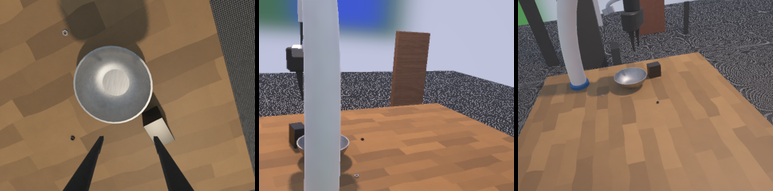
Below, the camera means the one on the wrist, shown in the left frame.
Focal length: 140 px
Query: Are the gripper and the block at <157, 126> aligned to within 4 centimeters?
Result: No
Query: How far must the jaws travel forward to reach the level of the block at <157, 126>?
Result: 96 millimeters
